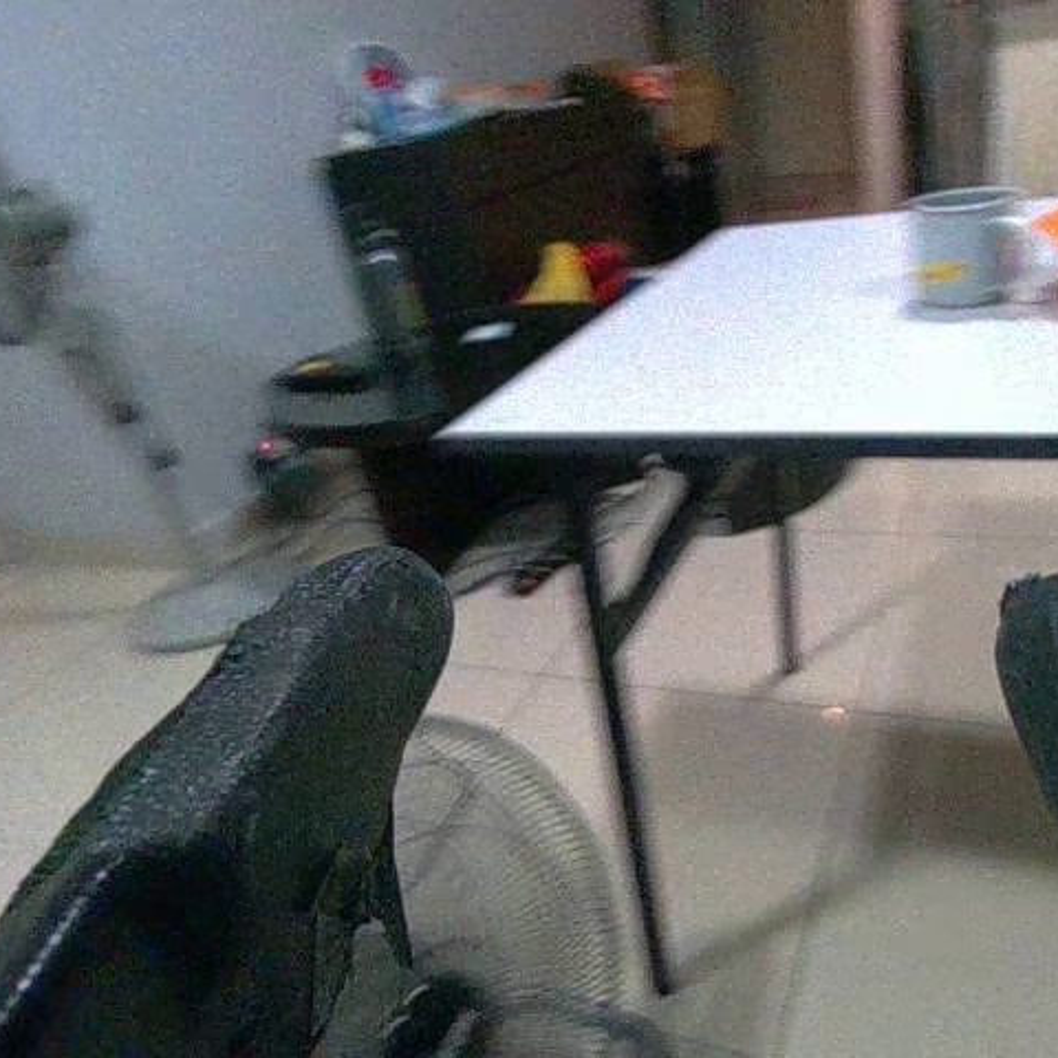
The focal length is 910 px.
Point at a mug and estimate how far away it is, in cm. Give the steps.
Location: (968, 230)
Endpoints: (912, 251), (1022, 243)
Size in pixels = √((1022 - 912)² + (251 - 243)²) = 110 px
Actual size ≈ 7.7 cm
Distance = focal length × actual size / size in pixels = 910 × 7.7 / 110 = 63.7 cm
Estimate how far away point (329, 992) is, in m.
0.07
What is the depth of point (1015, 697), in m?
0.10
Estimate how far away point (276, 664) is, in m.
0.07
